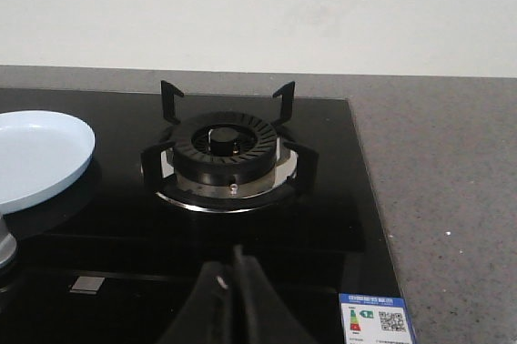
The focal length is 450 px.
The horizontal and vertical correction to target the blue label located at x=378, y=324 is 10 cm right and 14 cm down.
The side-to-side move that centers the gripper on the pale blue plate located at x=6, y=161 is 24 cm left.
The remaining forward travel before the fingers are even with the blue label located at x=378, y=324 is 16 cm.
